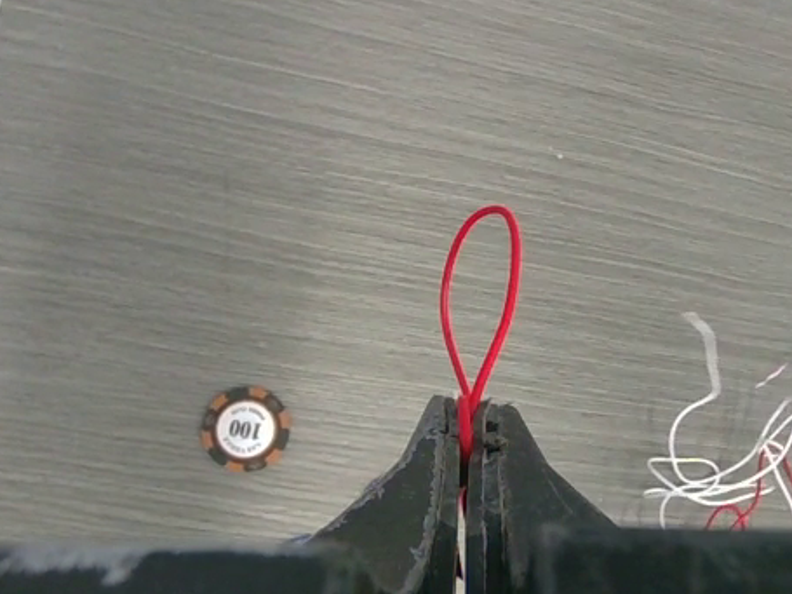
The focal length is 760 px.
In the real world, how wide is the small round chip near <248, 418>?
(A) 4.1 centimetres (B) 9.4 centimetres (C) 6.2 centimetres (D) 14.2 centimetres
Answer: (A)
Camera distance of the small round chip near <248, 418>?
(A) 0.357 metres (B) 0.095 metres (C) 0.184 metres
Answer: (A)
